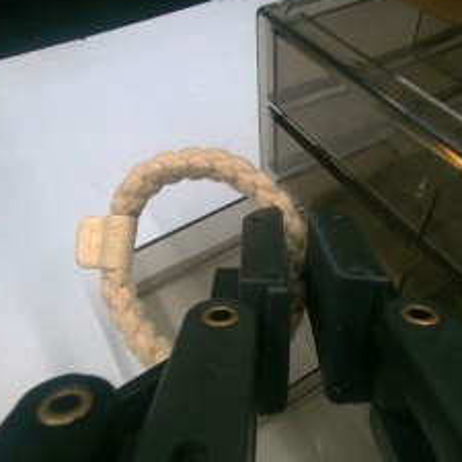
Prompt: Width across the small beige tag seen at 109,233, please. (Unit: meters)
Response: 0.012

